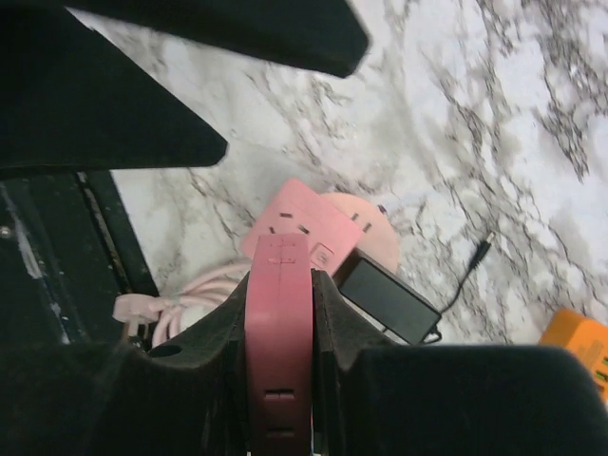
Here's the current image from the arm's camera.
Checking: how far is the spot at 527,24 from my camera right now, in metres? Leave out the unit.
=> 0.31
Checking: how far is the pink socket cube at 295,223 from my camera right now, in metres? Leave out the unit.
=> 0.23
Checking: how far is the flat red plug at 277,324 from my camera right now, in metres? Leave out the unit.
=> 0.09
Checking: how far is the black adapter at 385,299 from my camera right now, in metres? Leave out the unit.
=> 0.25
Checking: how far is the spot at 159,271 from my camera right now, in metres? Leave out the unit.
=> 0.33
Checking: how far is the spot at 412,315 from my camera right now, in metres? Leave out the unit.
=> 0.25
